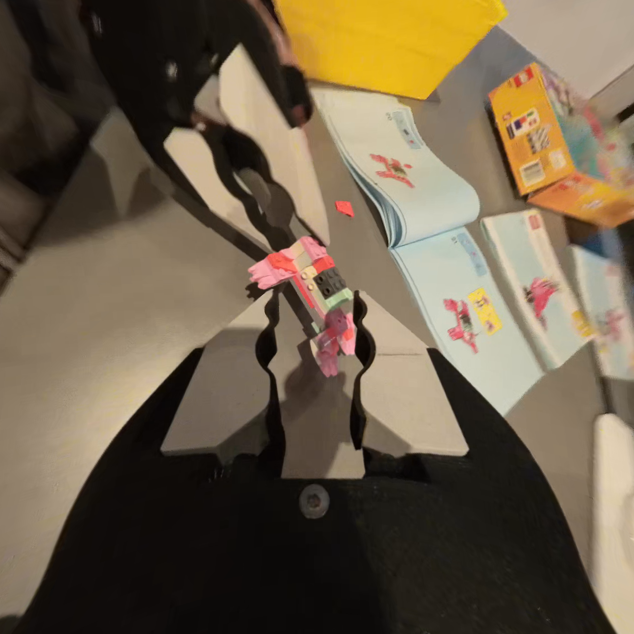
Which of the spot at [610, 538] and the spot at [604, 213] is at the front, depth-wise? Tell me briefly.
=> The spot at [610, 538] is closer to the camera.
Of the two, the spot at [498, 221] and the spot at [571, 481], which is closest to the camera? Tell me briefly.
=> the spot at [571, 481]
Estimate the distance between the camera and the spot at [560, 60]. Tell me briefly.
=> Roughly 87.9 in from the viewpoint.
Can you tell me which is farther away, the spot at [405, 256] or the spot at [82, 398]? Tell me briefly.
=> The spot at [405, 256] is farther.
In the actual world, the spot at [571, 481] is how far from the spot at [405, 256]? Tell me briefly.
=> Estimated: 11.5 in.
